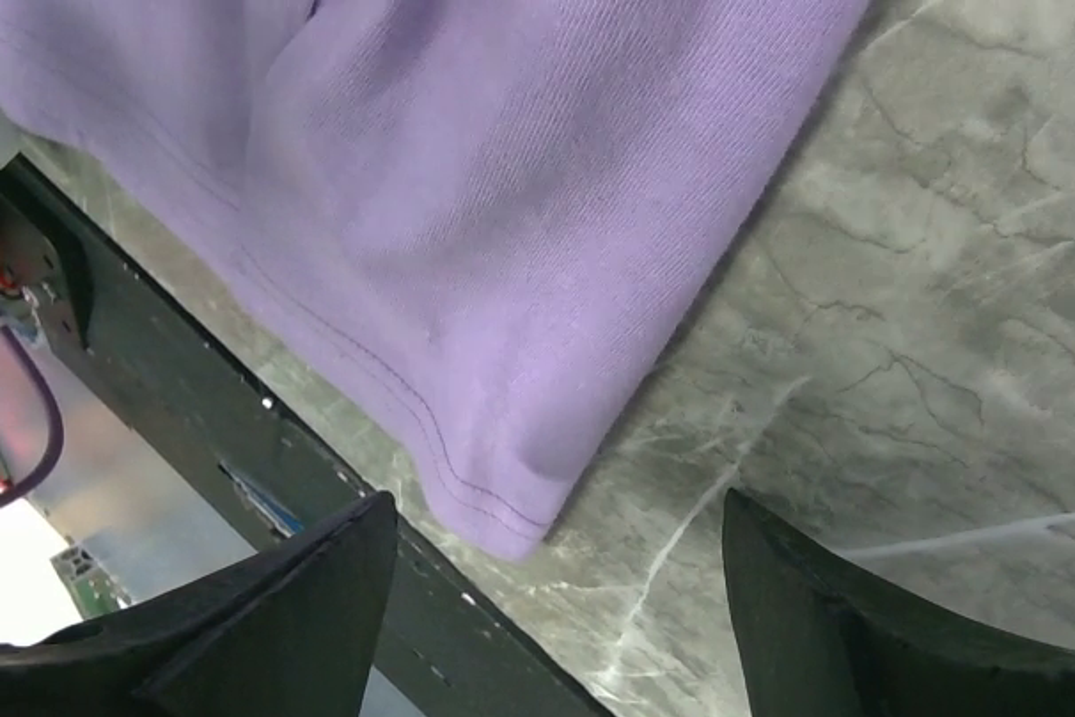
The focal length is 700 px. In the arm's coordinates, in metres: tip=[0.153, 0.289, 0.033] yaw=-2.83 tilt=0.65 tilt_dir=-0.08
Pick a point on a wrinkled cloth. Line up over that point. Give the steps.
Wrinkled cloth: pixel (474, 203)
Going straight down, the gripper lands at: (614, 455)
Error right in the image ≈ -0.021 m
Error up in the image ≈ 0.060 m
Image right, in the arm's axes = (cos(yaw), sin(yaw)) = (cos(-2.83), sin(-2.83)) = (-0.952, -0.307)
Image up, in the arm's axes = (-sin(yaw), cos(yaw)) = (0.307, -0.952)
Move = error right × image right + error up × image up = -0.021 × (-0.952, -0.307) + 0.060 × (0.307, -0.952) = (0.038, -0.051) m
Target = tip + move = (0.153, 0.289) + (0.038, -0.051) = (0.191, 0.238) m
Distance to move = √(0.038² + (-0.051)²) = 0.064 m
Lined up before moving (within 0.02 m)? 0.064 ≥ 0.02, so no
